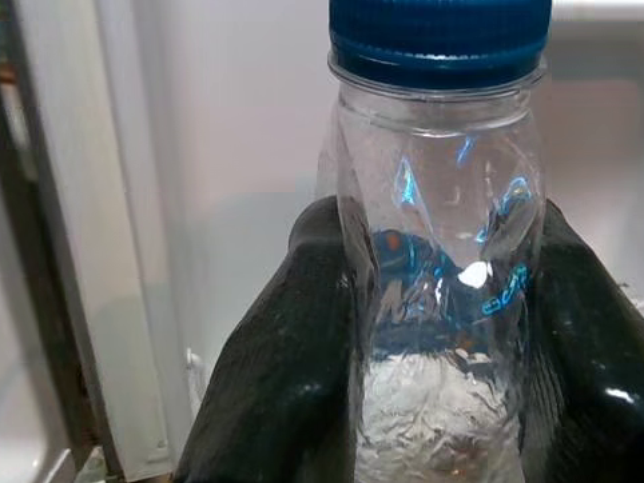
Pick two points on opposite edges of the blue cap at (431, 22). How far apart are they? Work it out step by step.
True span ~ 2.8 cm
Edges: (329, 22), (549, 22)
Span in pixels = 549 - 329 = 220 px
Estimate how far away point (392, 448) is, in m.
0.083
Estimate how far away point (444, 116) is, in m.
0.067
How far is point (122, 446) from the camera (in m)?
0.313
